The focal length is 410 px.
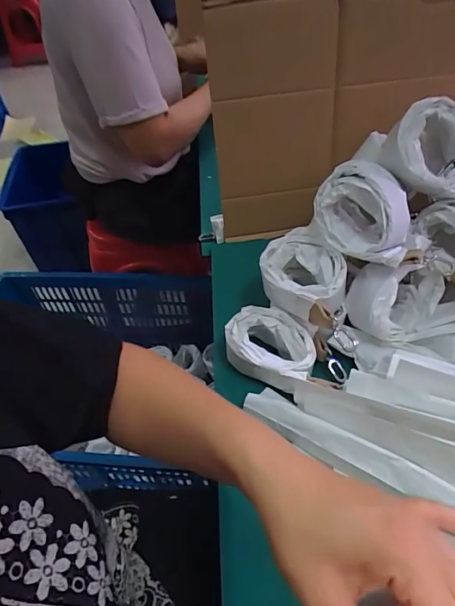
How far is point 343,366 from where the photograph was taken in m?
0.484

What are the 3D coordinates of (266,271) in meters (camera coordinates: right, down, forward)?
(0.045, -0.037, 0.474)

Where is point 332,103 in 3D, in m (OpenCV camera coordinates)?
(0.155, -0.294, 0.600)

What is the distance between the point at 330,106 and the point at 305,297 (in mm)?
337

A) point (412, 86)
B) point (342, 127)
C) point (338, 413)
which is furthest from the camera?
point (342, 127)

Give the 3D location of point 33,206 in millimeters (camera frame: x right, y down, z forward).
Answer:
(-704, -349, 1475)

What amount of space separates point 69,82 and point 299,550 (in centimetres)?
90.2

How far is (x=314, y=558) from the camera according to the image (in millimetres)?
193

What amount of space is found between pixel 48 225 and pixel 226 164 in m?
0.882

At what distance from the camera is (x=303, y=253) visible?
0.495 metres

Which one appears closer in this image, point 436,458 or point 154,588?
point 436,458

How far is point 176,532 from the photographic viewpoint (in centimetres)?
52.0

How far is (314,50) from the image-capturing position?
0.755 meters

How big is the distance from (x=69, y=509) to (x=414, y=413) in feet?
0.956

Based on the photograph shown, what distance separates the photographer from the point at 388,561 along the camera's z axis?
18.3 cm

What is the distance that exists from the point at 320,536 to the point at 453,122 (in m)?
0.455

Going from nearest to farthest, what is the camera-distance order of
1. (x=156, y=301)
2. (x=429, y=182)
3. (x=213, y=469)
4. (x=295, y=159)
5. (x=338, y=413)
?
1. (x=213, y=469)
2. (x=338, y=413)
3. (x=429, y=182)
4. (x=295, y=159)
5. (x=156, y=301)

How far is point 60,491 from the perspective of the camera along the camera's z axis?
0.236 m

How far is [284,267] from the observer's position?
50.5 centimetres

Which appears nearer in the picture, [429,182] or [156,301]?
[429,182]

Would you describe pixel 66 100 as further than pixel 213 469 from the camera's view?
Yes

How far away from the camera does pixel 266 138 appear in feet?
2.347

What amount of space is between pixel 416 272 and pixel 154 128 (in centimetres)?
54.0
